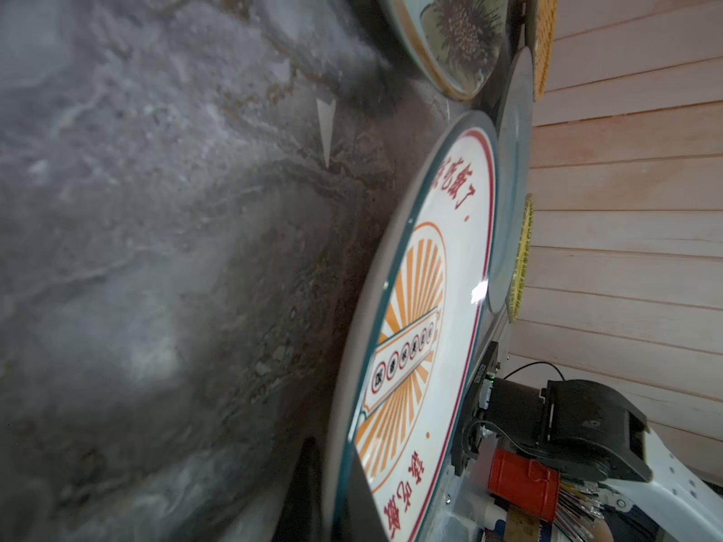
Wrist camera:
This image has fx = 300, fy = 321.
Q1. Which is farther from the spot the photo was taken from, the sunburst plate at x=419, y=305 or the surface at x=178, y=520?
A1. sunburst plate at x=419, y=305

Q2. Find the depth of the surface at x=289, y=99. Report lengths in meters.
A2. 0.084

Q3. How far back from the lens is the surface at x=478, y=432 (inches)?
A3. 14.2

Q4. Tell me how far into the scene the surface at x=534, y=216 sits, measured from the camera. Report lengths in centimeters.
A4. 60.8

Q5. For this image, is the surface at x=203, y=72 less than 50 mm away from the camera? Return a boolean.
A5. False

